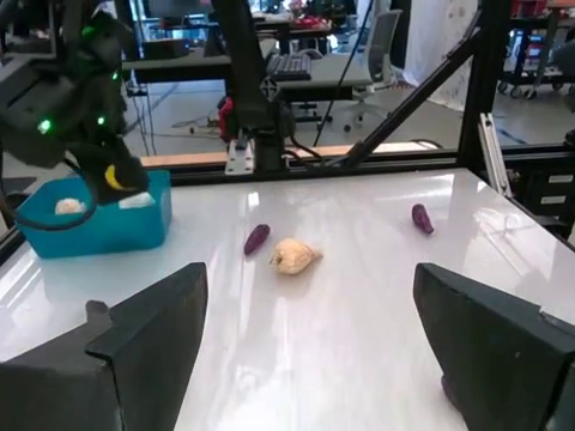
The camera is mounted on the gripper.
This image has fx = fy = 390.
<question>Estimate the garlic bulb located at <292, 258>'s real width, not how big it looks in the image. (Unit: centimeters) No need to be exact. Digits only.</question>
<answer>4</answer>
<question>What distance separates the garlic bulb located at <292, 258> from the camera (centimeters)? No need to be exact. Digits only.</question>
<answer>44</answer>
